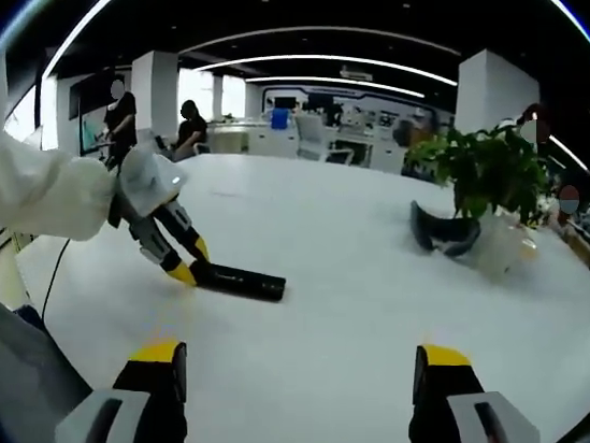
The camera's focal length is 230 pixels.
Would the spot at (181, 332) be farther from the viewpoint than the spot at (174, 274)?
No
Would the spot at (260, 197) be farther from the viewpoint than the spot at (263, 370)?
Yes
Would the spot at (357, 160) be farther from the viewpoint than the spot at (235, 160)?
Yes
